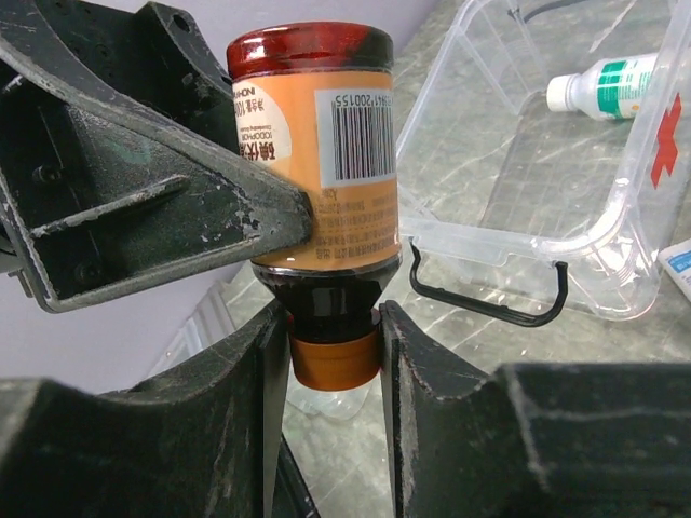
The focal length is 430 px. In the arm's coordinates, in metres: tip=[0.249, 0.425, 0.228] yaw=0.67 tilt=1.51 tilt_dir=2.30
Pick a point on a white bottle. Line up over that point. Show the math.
White bottle: at (605, 86)
Going straight down, the gripper lands at: (344, 303)
Error right in the picture: about 0.108 m
Error up in the picture: about 0.213 m
Picture right, in the arm's axes = (cos(yaw), sin(yaw)) = (cos(0.67), sin(0.67)) = (0.784, 0.621)
Picture up, in the arm's axes = (-sin(yaw), cos(yaw)) = (-0.621, 0.784)
Move = error right * picture right + error up * picture up = 0.108 * (0.784, 0.621) + 0.213 * (-0.621, 0.784) = (-0.048, 0.234) m
Goal = tip + move = (0.249, 0.425) + (-0.048, 0.234) = (0.201, 0.659) m
Distance to move = sqrt((-0.048)^2 + 0.234^2) = 0.239 m
Lined up before the move (within 0.02 m)? 0.239 >= 0.02, so no
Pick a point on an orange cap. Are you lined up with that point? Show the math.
Orange cap: at (335, 365)
Going straight down, the gripper lands at: (344, 303)
Error right in the picture: about 0.007 m (measured parallel to the ground, though from here the point appears left of the landing spot)
Error up in the picture: about -0.028 m
Picture right, in the arm's axes = (cos(yaw), sin(yaw)) = (cos(0.67), sin(0.67)) = (0.784, 0.621)
Picture up, in the arm's axes = (-sin(yaw), cos(yaw)) = (-0.621, 0.784)
Move = error right * picture right + error up * picture up = 0.007 * (0.784, 0.621) + (-0.028) * (-0.621, 0.784) = (0.023, -0.018) m
Goal = tip + move = (0.249, 0.425) + (0.023, -0.018) = (0.272, 0.407) m
Distance to move = sqrt(0.023^2 + (-0.018)^2) = 0.029 m
Lined up (within 0.02 m)? 0.029 >= 0.02, so no
